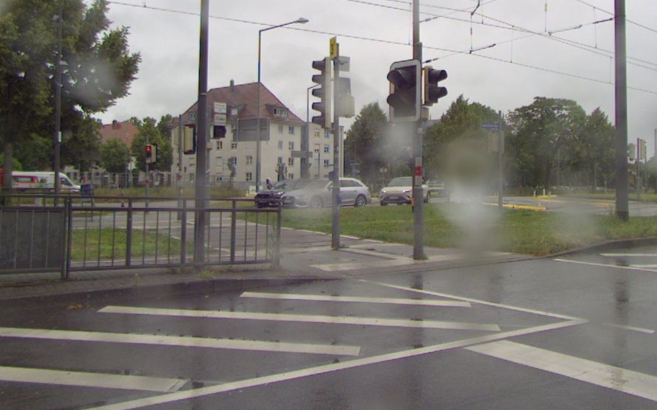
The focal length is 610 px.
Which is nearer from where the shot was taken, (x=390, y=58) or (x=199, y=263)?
(x=199, y=263)

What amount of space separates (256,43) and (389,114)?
25.0 metres

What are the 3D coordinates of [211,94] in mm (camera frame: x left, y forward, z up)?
(3539, 18083, 3196)

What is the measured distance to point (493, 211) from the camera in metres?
22.0

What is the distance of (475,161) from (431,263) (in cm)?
7106

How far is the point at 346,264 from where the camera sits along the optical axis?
29.9 ft

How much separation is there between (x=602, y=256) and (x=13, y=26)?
26195mm

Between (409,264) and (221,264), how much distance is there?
9.62 feet

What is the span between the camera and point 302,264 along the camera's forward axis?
9.02 metres

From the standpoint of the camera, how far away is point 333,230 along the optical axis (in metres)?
14.9

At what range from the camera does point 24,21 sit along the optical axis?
1001 inches

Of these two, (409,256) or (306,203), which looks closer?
(409,256)

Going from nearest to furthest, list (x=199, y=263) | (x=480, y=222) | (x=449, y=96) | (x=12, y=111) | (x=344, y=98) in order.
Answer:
(x=199, y=263), (x=344, y=98), (x=480, y=222), (x=12, y=111), (x=449, y=96)

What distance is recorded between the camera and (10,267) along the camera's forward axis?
6.77 m

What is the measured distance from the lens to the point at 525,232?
11992 millimetres

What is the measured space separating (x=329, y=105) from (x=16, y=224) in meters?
6.69

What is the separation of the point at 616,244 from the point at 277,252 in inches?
250

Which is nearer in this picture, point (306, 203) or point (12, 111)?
point (306, 203)

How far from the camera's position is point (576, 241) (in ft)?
37.2

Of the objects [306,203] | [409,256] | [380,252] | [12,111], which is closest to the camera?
[409,256]

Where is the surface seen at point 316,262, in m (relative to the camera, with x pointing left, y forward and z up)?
(0.18, 9.14, -0.83)

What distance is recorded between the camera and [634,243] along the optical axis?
1178 cm

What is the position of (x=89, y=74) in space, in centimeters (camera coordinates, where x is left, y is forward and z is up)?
(1170, 2911, 614)
